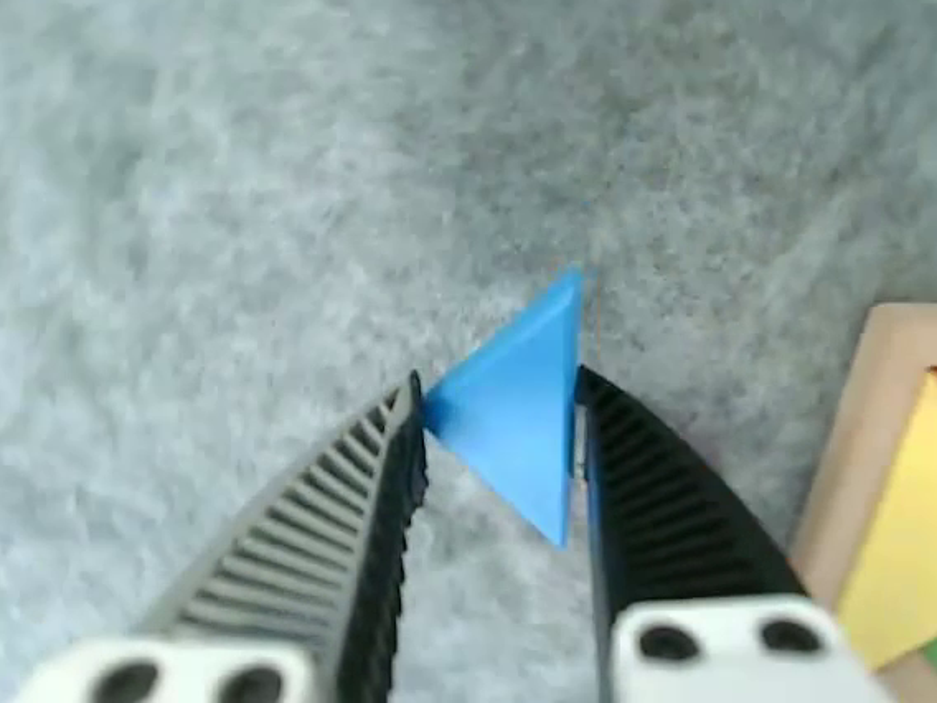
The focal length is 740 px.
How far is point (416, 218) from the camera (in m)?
0.135
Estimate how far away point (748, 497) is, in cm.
16.8
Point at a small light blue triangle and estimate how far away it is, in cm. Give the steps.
Position in the image: (513, 415)
Endpoints: (426, 398), (573, 408)
Size in the image = sqrt((573 - 426)**2 + (408 - 398)**2) = 147 px
Real size ~ 2.4 cm
Depth = focal length * real size / size in the image = 740 * 2.4 / 147 = 12.1 cm
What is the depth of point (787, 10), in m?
0.123
